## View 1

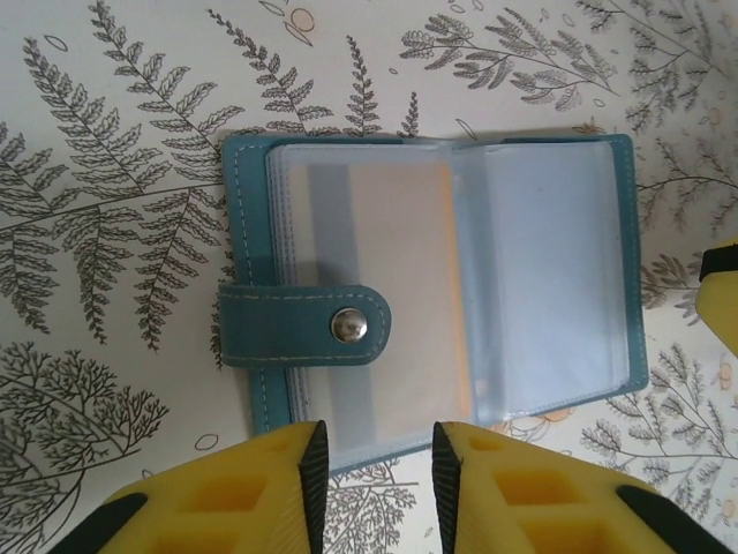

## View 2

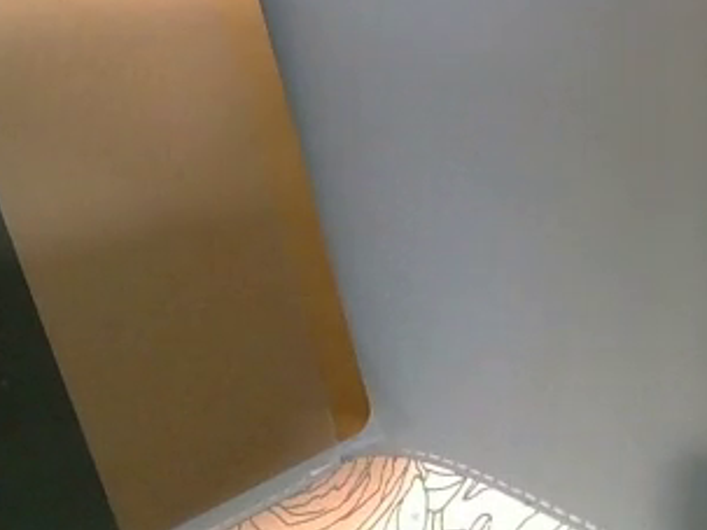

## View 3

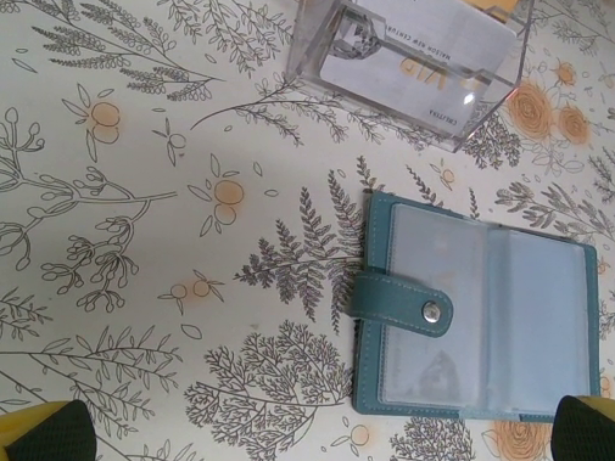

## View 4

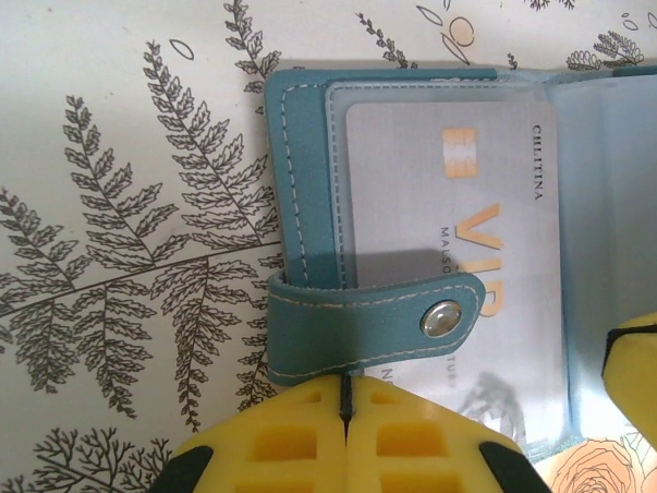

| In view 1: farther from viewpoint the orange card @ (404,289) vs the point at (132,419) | the orange card @ (404,289) |
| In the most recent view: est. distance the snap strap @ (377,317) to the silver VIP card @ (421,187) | 31 mm |
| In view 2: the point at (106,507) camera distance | 107 mm |
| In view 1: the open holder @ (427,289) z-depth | 145 mm |
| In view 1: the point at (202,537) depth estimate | 57 mm |
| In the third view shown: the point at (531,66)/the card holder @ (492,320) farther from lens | the point at (531,66) |
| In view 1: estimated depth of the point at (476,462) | 71 mm |
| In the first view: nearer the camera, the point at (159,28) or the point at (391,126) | the point at (159,28) |
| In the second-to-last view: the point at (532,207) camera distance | 286 mm |
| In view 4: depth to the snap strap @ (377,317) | 86 mm |
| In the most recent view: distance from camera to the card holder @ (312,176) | 87 mm |
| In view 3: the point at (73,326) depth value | 171 mm |
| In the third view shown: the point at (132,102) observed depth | 198 mm |
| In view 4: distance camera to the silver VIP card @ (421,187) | 94 mm |
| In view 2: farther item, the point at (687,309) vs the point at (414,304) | the point at (414,304) |
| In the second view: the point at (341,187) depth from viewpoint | 115 mm |
